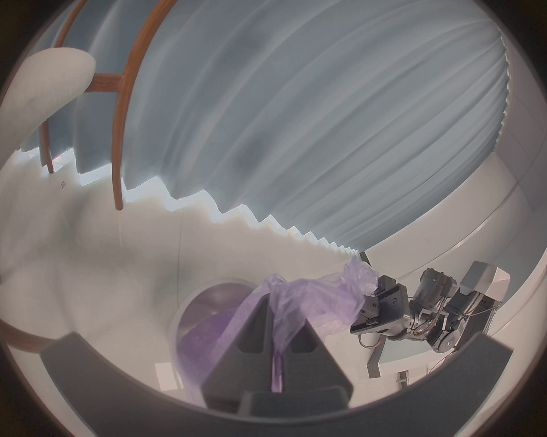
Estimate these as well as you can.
How far from pixel [332, 217] is pixel [315, 210]?
A) 33.5 centimeters
B) 14.5 centimeters
C) 22.1 centimeters

C

How far from pixel [361, 110] is pixel [281, 259]?
A) 73.7 centimeters
B) 151.9 centimeters

A

How far from pixel [224, 169] is pixel [270, 139]?
A) 21.0 centimeters
B) 12.5 centimeters

A

whether pixel [361, 110] is farther from the viewer than pixel [332, 217]
A) Yes
B) No

B

checking depth order, pixel [223, 127] or pixel [224, 169] nearer the camera?
A) pixel [224, 169]
B) pixel [223, 127]

B

